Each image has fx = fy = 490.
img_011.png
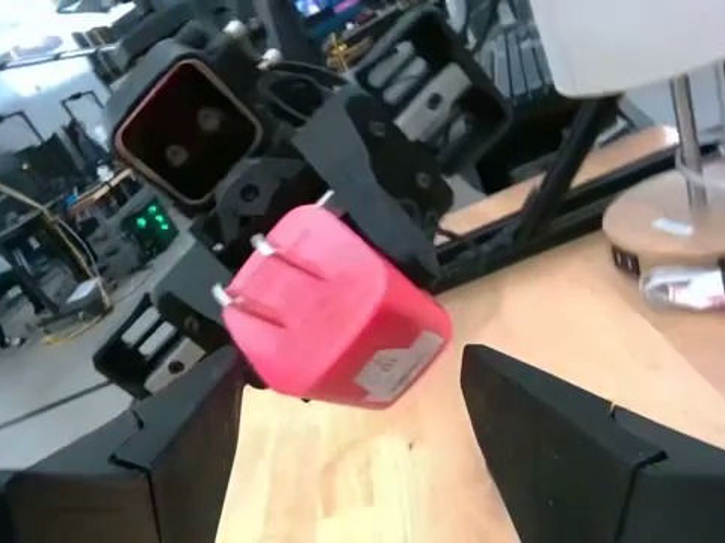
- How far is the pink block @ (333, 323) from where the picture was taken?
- 10 cm
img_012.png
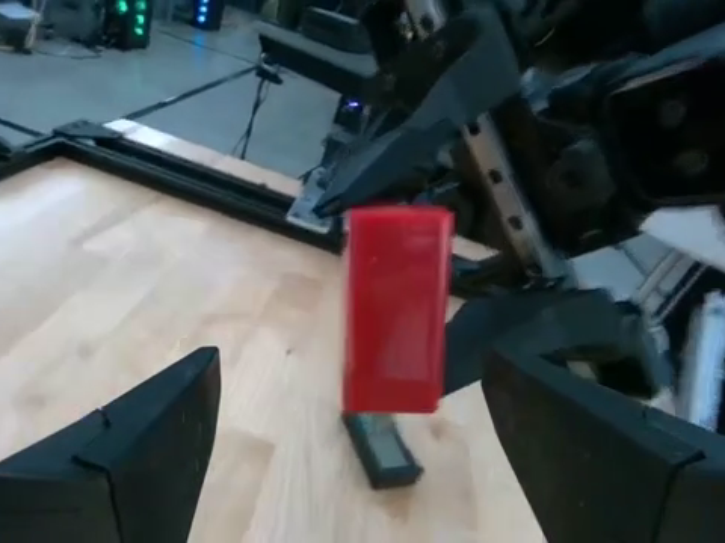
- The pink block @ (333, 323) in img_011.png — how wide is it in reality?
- 5 cm
